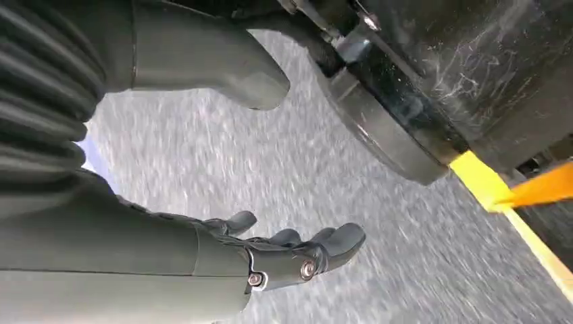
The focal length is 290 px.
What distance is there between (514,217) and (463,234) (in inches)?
4.46

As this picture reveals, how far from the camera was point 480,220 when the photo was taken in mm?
685

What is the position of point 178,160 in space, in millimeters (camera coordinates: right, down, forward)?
(-402, -12, 1084)

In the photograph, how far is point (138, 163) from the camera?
46.77 inches

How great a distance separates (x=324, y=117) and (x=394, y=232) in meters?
0.365

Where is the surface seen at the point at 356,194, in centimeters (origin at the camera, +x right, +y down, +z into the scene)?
(19.0, 8.2, 80.0)

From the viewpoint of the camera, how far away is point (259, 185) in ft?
3.072

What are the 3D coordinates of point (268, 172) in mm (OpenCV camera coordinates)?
(-58, 26, 915)

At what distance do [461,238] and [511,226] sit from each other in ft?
0.346

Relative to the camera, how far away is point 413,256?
771mm

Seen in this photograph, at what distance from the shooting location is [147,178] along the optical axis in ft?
3.850

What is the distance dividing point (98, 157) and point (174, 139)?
0.498 metres

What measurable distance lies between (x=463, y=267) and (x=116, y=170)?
4.324ft

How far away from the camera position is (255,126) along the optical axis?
915 mm

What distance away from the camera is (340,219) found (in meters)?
0.831

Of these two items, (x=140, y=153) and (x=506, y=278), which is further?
(x=140, y=153)

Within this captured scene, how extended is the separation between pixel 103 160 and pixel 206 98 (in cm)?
66.2

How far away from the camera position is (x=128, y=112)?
1.180 metres

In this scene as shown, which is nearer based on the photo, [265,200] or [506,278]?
[506,278]

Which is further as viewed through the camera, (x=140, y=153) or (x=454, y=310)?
(x=140, y=153)

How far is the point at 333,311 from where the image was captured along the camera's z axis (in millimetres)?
878
